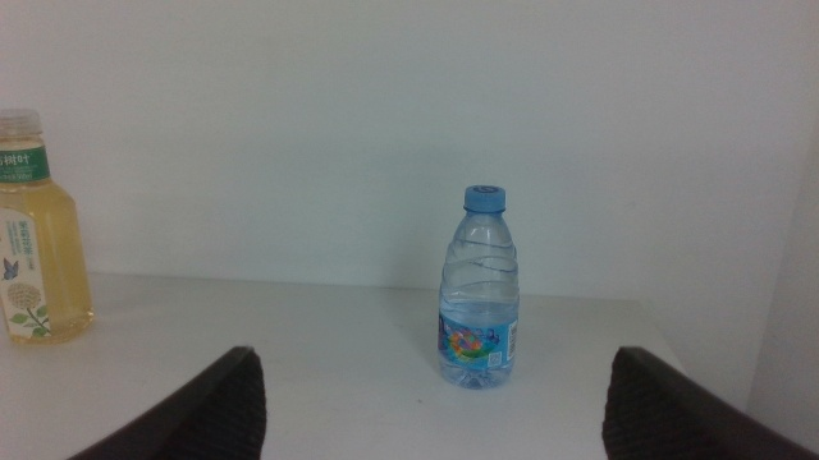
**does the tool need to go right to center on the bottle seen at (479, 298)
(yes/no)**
yes

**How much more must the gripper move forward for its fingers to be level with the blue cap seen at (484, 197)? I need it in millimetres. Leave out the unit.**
320

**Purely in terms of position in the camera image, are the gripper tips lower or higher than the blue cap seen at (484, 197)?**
lower

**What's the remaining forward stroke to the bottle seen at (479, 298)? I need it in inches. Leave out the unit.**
12.3

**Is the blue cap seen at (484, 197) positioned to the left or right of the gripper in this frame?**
right

